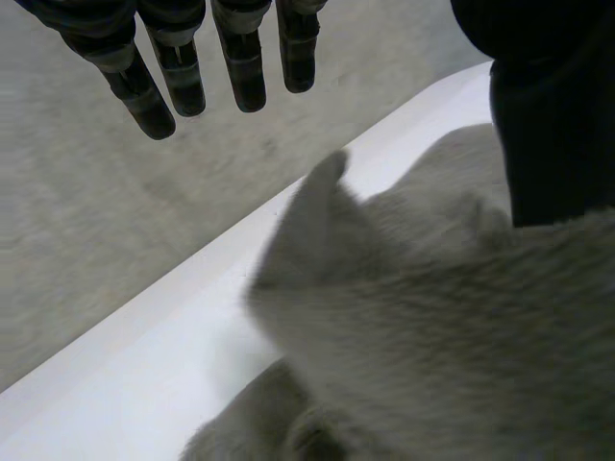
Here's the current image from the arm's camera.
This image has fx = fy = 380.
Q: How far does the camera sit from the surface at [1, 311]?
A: Around 0.451 metres
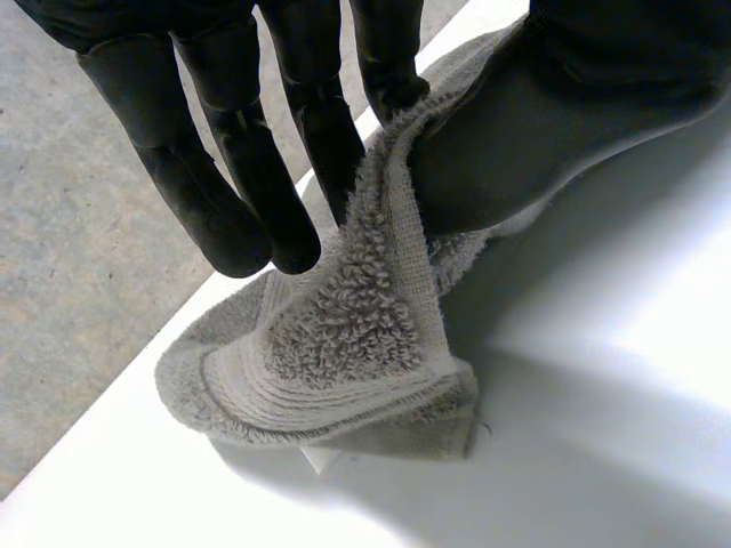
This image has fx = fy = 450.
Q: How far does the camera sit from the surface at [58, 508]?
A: Around 0.423 metres
